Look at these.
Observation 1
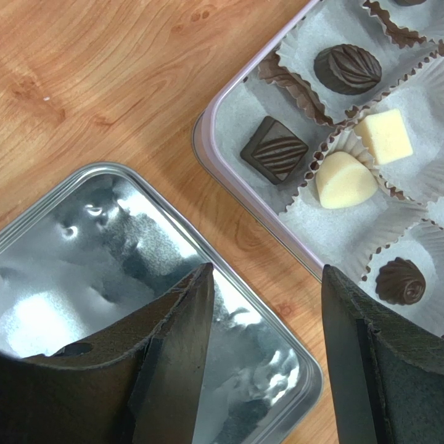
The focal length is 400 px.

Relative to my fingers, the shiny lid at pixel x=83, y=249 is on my left.
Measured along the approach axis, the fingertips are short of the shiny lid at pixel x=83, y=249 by 37 mm.
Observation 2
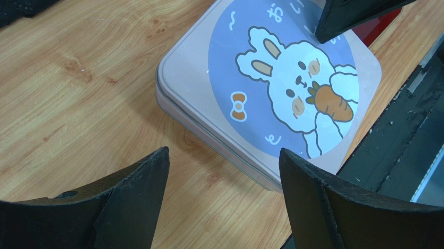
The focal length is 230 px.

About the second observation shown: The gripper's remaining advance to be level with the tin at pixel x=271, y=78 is 82 mm.
